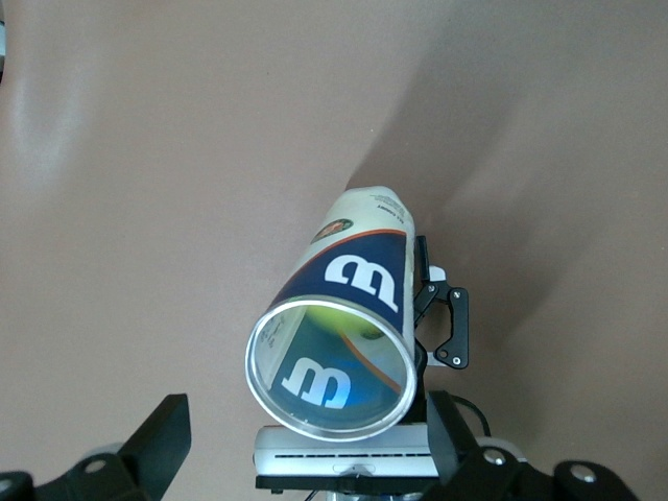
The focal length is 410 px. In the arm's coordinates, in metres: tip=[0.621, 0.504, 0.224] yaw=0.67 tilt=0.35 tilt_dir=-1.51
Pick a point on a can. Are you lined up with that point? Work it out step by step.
Can: pixel (305, 352)
Where the gripper would land: (370, 227)
Gap right in the image ≈ -0.011 m
Gap up in the image ≈ -0.003 m
Image right, in the arm's axes = (cos(yaw), sin(yaw)) = (cos(0.67), sin(0.67)) = (0.784, 0.621)
Image up, in the arm's axes = (-sin(yaw), cos(yaw)) = (-0.621, 0.784)
Move = gap right × image right + gap up × image up = -0.011 × (0.784, 0.621) + (-0.003) × (-0.621, 0.784) = (-0.007, -0.009) m
New position = tip + move = (0.621, 0.504) + (-0.007, -0.009) = (0.614, 0.495) m
Distance to move = √((-0.007)² + (-0.009)²) = 0.011 m
Lined up (within 0.02 m)? 0.011 < 0.02, so yes
